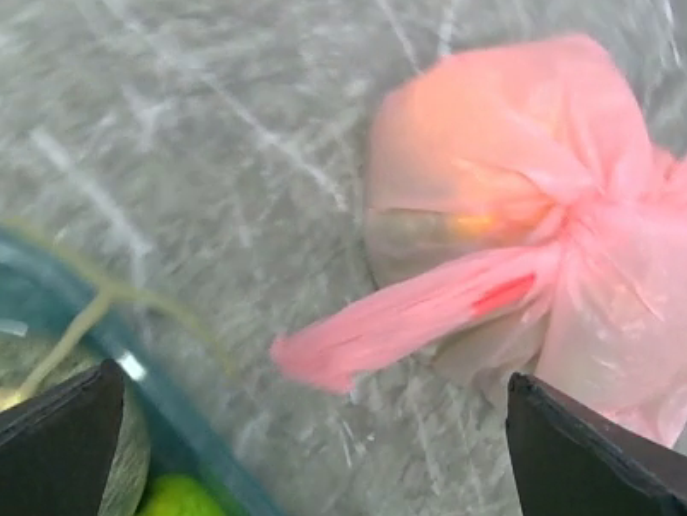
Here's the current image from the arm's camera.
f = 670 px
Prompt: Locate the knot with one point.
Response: (578,224)

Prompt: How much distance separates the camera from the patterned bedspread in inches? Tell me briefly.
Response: I don't see the patterned bedspread anywhere in the frame.

